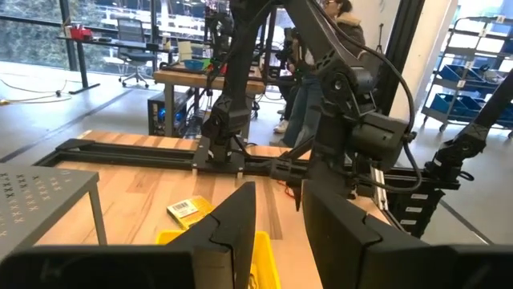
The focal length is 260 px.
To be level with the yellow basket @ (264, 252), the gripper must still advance 7.5 in.
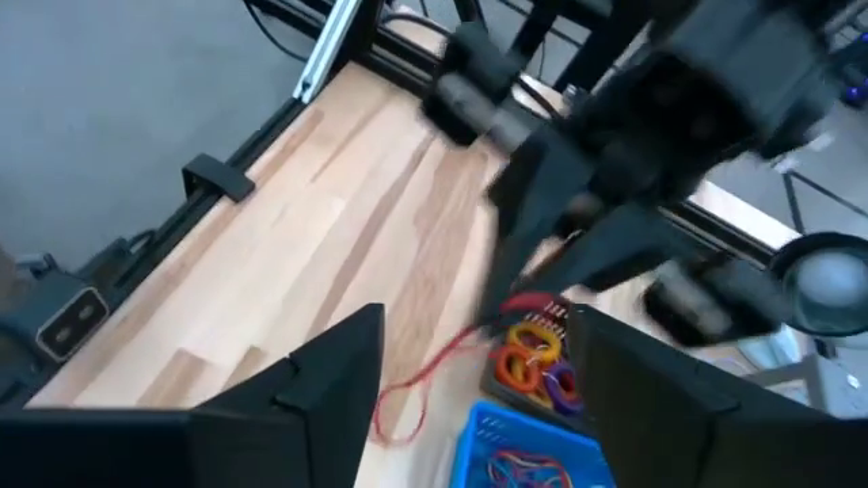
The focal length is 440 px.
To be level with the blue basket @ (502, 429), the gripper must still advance 7.0 in.
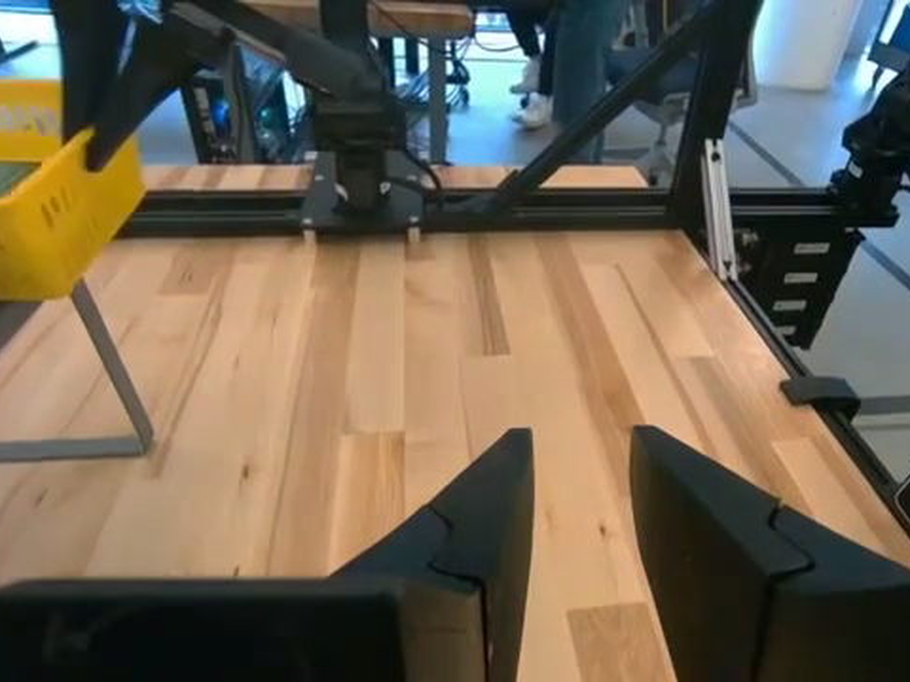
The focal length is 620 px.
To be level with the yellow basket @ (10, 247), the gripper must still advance 5.6 in.
